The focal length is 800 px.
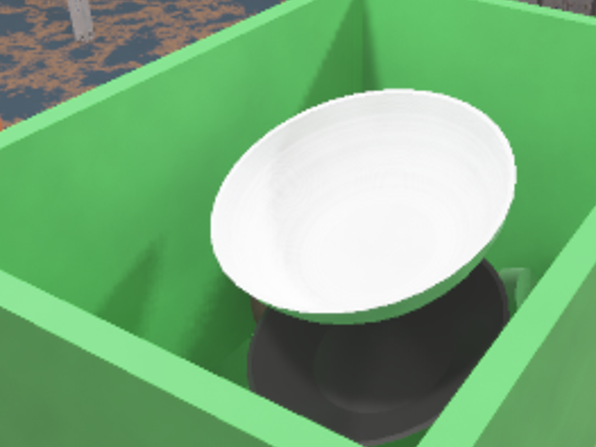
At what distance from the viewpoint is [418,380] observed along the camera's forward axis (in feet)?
1.298

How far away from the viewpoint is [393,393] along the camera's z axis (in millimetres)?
395

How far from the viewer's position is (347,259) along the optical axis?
1.454 ft

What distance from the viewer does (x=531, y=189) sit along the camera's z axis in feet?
1.825

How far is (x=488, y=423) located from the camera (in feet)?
0.716

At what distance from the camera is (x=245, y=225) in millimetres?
448

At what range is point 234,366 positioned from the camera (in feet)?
1.821

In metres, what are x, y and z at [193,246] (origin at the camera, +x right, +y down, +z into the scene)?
(-0.062, 0.015, 0.496)

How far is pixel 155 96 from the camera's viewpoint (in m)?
0.432

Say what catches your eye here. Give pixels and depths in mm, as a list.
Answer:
- bowl [363, 205]: 469 mm
